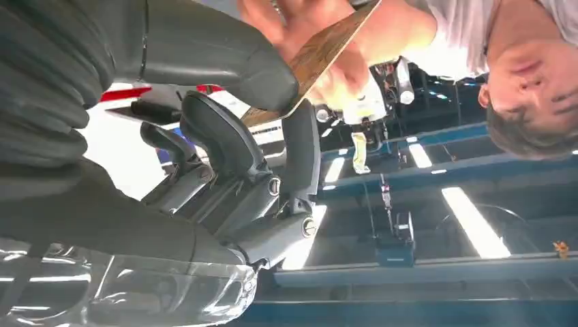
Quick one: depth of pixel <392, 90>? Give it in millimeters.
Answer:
1965 millimeters
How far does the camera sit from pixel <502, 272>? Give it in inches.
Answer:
86.5 inches
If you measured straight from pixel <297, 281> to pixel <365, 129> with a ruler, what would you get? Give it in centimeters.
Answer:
150.1 centimeters
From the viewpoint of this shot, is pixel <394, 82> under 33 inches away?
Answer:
nope
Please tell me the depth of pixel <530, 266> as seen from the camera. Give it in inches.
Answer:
84.4 inches
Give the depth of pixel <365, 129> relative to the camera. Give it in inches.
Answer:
81.3 inches
